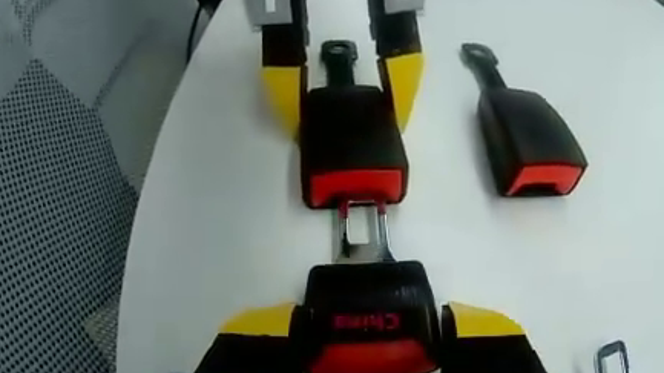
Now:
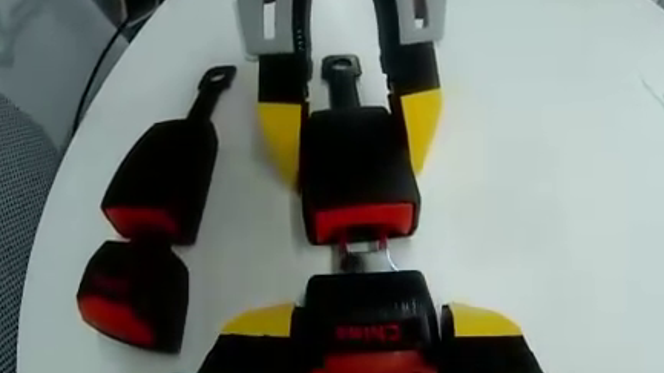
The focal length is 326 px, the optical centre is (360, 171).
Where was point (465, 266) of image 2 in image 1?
[599, 218]
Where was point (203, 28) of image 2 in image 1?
hidden
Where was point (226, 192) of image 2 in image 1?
hidden
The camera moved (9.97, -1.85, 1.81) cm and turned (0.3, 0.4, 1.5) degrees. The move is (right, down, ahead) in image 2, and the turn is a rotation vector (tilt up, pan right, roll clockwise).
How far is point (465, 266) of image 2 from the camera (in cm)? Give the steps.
Match in image 1: (599, 218)
Lens distortion: too large to triangulate
Depth by eye ~ 14.5 cm
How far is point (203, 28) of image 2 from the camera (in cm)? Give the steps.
Match in image 1: hidden, so can't triangulate
Depth by eye ~ 31.2 cm
